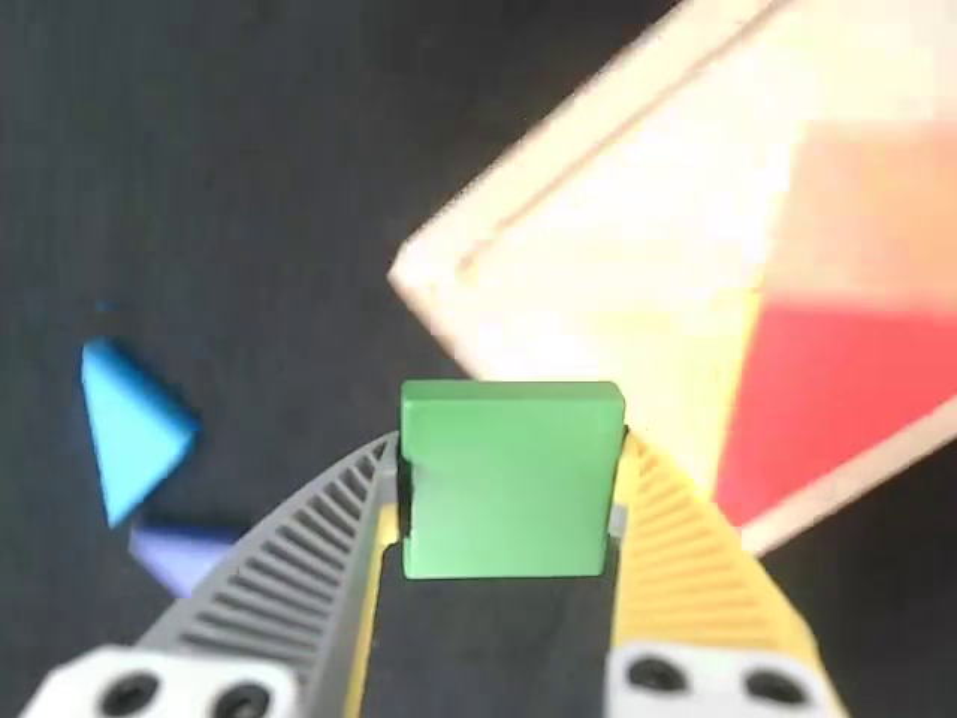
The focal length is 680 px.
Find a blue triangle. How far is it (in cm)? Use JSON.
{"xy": [144, 434], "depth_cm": 16.9}
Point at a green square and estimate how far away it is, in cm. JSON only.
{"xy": [513, 459], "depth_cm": 11.5}
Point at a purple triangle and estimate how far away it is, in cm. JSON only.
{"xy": [177, 557], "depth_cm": 18.1}
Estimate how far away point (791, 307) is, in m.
0.153
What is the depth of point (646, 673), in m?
0.074
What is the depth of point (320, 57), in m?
0.142
